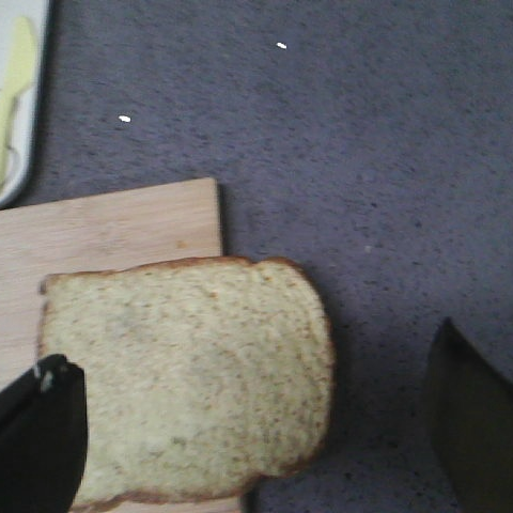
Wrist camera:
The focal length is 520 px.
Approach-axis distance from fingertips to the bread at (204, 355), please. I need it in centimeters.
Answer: About 12.2 cm, forward only.
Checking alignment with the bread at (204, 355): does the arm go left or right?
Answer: Confirmed: left.
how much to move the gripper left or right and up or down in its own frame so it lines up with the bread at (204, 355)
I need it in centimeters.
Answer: The gripper should go 2.1 cm to the left and 6.9 cm down.
